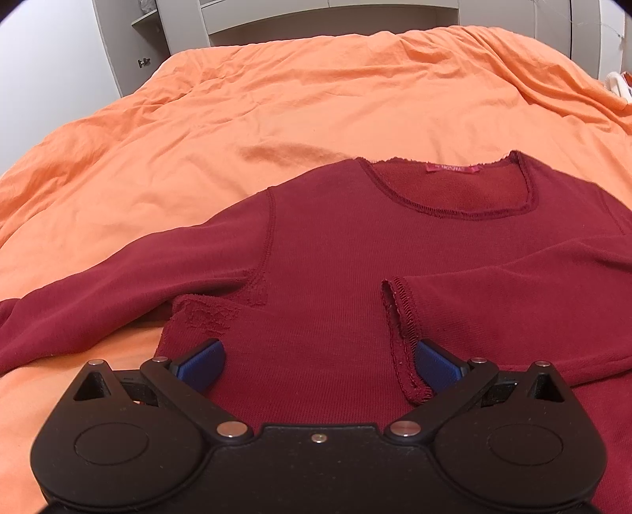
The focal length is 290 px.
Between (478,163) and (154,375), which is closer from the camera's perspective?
(154,375)

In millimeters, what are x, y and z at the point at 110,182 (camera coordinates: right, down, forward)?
(-338, -144, 370)

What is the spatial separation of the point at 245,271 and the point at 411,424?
171mm

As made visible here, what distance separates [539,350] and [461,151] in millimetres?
250

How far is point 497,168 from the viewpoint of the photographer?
25.5 cm

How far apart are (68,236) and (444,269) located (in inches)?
17.37

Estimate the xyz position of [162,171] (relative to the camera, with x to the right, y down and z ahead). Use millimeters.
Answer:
(-224, -143, 358)

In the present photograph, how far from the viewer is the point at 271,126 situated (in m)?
0.425

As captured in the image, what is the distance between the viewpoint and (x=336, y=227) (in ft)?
0.764

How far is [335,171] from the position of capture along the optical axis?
0.277m

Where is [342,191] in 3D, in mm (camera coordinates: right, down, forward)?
(19, -72, 259)

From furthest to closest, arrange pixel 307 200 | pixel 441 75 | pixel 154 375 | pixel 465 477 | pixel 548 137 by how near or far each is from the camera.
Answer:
pixel 441 75
pixel 548 137
pixel 307 200
pixel 154 375
pixel 465 477

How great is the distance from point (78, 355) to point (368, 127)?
1.318ft

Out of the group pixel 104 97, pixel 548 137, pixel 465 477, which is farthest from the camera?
pixel 104 97

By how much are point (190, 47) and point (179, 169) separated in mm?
1560

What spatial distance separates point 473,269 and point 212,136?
0.441m

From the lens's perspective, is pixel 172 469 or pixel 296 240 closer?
pixel 172 469

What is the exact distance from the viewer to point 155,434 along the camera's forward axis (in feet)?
0.170

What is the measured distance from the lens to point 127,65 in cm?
118.3

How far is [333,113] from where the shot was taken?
1.338 feet

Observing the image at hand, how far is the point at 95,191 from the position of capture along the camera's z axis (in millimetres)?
361

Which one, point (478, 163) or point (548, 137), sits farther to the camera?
point (548, 137)

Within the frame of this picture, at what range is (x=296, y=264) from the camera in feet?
0.693
